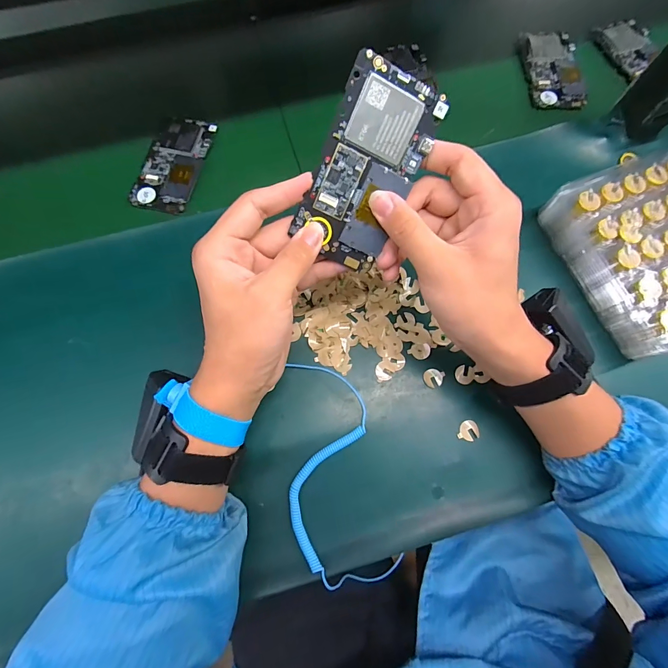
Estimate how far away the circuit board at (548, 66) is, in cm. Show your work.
Edge pixels: (541, 33), (561, 109)
Actual size: about 9.9 cm
Size in pixels = sqrt((561 - 541)^2 + (109 - 33)^2) = 79 px
Focal length: about 350 px
Distance = focal length * actual size / size in pixels = 350 * 9.9 / 79 = 43.9 cm
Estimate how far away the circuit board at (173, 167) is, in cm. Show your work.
Edge pixels: (192, 119), (153, 210)
Actual size: about 11.2 cm
Size in pixels = sqrt((192 - 153)^2 + (210 - 119)^2) = 99 px
Distance = focal length * actual size / size in pixels = 350 * 11.2 / 99 = 39.6 cm
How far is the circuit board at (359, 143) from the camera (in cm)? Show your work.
Edge pixels: (417, 45), (331, 261)
Actual size: about 15.8 cm
Size in pixels = sqrt((417 - 331)^2 + (261 - 45)^2) = 232 px
Distance = focal length * actual size / size in pixels = 350 * 15.8 / 232 = 23.8 cm
